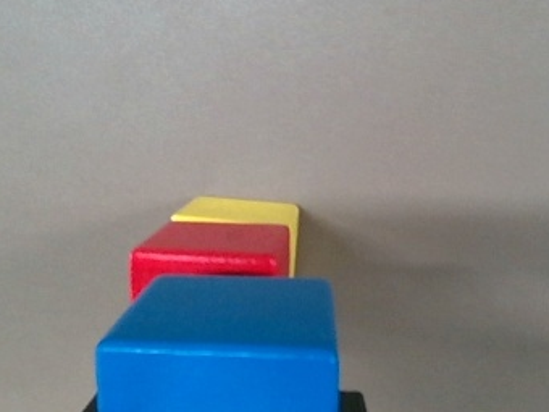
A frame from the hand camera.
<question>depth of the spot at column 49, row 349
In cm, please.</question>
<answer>31.8</answer>
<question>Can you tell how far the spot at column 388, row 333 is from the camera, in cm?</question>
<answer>30.1</answer>
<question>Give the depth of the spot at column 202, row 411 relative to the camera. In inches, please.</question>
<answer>5.3</answer>
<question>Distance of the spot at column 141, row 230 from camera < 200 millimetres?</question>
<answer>Nope</answer>
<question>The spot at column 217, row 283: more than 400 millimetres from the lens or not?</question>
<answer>Nope</answer>
